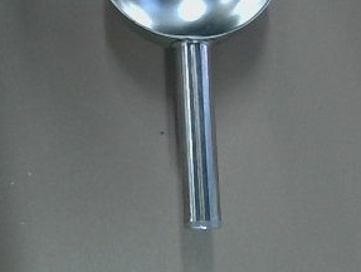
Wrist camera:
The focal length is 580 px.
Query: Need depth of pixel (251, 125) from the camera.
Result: Approximately 0.347 metres.
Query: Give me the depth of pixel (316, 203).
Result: Roughly 0.352 metres.
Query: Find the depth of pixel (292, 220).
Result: I'd say 0.350 metres.
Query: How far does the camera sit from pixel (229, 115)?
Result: I'd estimate 0.345 metres.
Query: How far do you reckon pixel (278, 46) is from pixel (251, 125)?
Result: Best guess: 0.050 metres.
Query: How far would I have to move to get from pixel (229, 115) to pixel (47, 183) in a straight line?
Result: Around 0.114 metres, point to point.
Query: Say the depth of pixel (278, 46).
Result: 0.349 metres, roughly.
